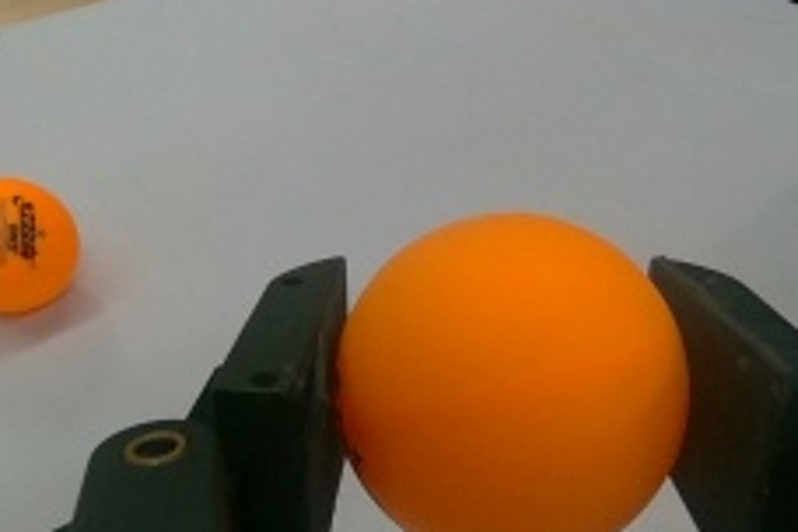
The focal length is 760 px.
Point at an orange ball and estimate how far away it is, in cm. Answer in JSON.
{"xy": [5, 236], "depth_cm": 21.0}
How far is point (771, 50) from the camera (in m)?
0.41
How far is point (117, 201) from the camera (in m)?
0.28
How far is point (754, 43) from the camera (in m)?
0.42
